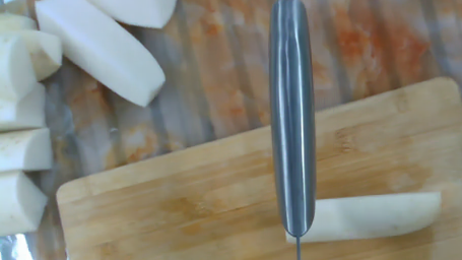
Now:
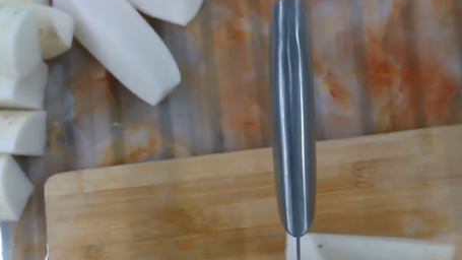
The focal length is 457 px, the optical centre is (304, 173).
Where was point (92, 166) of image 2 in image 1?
[97, 170]
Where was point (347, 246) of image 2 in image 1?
[339, 208]
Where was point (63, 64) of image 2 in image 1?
[57, 82]
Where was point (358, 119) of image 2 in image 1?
[337, 90]
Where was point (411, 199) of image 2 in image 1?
[395, 156]
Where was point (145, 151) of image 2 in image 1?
[144, 150]
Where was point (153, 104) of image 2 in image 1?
[144, 105]
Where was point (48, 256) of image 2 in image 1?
[68, 259]
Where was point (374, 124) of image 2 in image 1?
[352, 92]
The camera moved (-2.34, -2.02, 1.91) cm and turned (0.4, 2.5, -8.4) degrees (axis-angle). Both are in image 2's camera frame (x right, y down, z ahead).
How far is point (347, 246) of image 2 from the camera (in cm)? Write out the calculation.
In image 1: (339, 208)
Lens distortion: small
Without the rotation = (339, 208) rotated by (-0.4, -2.5, 8.4) degrees = (313, 214)
Disparity in x = 313 - 347 = -34 px
Pixels from centre = 313 - 304 = 9 px
Depth = (focal length × move right - pixels from centre × move ahead) / disparity = (457 × (-2.34) - 9 × 1.91) / (-34) = (-1069.38 - 17.19) / (-34) = -1086.57 / (-34) = 32.0 cm
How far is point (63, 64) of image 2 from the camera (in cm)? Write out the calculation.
In image 1: (57, 82)
Lens distortion: small
Without the rotation = (57, 82) rotated by (-0.4, -2.5, 8.4) degrees = (47, 46)
Disparity in y = 46 - 64 = -18 px
Pixels from centre = 46 - 173 = -127 px
Depth = (focal length × move down - pixels from centre × move ahead) / disparity = (457 × (-2.02) - (-127) × 1.91) / (-18) = (-923.14 - (-242.57)) / (-18) = -680.57 / (-18) = 37.8 cm
